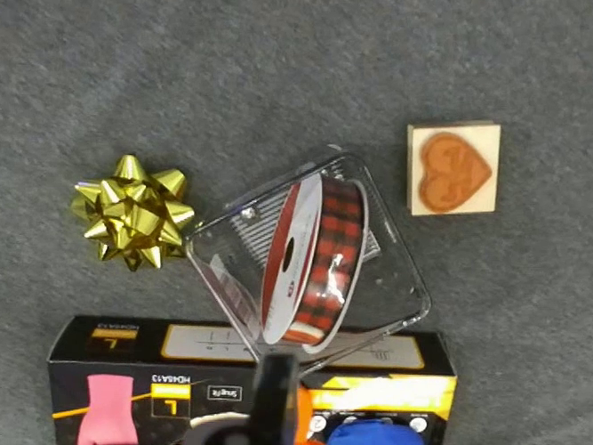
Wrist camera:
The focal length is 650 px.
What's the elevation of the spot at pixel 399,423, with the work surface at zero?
59 mm

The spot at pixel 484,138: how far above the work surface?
19 mm

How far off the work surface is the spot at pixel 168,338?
27 mm

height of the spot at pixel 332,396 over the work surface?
57 mm

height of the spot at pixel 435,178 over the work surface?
22 mm

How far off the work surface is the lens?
387 mm

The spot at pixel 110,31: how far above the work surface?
0 mm

